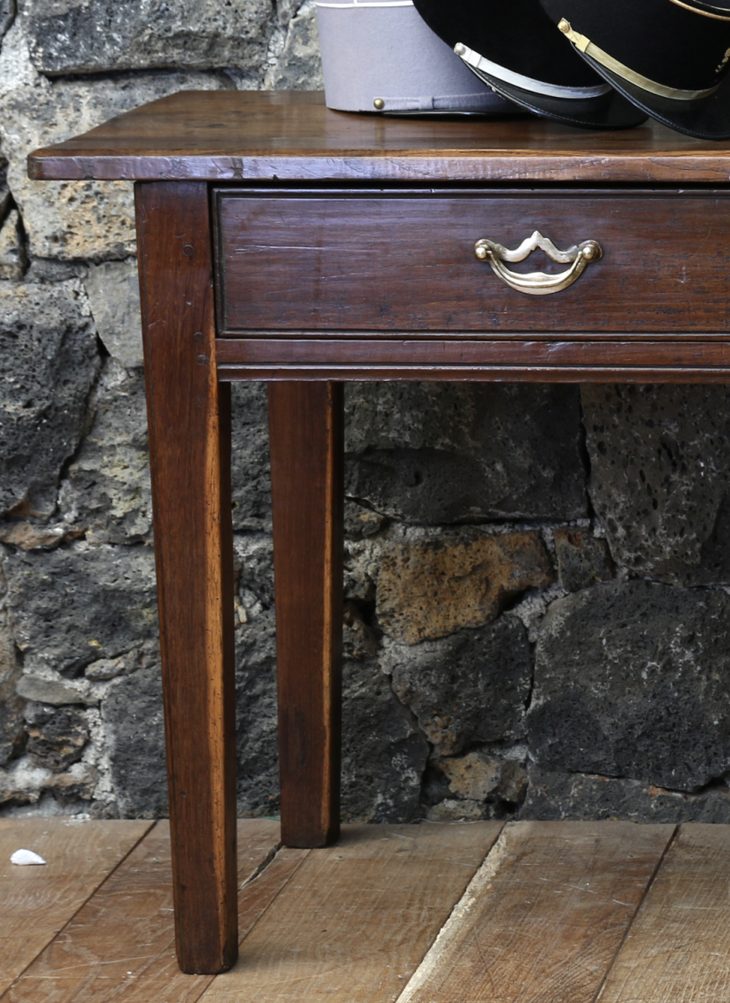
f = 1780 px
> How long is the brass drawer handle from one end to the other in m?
about 0.11 meters
